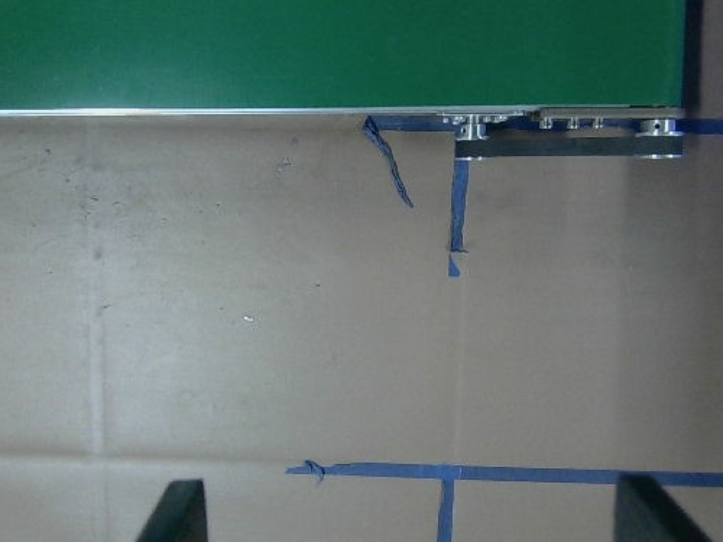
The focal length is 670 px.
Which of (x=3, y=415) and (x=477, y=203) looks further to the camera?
(x=3, y=415)

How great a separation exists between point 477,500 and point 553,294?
6.07 inches

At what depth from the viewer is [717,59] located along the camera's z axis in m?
0.427

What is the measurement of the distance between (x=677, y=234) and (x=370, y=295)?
20.6cm

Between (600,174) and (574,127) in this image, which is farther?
(600,174)

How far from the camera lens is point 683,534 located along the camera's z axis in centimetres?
12.0

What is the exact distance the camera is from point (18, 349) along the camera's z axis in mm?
471

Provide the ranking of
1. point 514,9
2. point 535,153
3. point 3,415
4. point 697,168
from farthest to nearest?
1. point 3,415
2. point 697,168
3. point 535,153
4. point 514,9

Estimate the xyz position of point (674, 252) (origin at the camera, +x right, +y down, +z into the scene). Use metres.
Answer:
(0.207, -0.013, 0.446)

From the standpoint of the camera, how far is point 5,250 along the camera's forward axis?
18.13 inches

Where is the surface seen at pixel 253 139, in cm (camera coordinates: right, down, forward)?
(-7.2, -8.7, 44.4)

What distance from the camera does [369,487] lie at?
477 mm

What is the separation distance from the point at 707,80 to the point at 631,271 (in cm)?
13.1

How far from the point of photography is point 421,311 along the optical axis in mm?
457

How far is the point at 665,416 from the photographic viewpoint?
0.462m

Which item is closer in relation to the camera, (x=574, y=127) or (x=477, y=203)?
(x=574, y=127)

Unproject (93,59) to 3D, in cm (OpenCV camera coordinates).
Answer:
(-15.0, -11.8, 37.1)

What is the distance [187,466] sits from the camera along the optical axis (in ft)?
1.571

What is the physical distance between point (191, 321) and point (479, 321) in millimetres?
197

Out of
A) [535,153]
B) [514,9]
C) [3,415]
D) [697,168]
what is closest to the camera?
[514,9]

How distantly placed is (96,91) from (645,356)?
0.384 m

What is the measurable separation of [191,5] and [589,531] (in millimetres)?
429

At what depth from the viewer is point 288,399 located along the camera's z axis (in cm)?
47.0
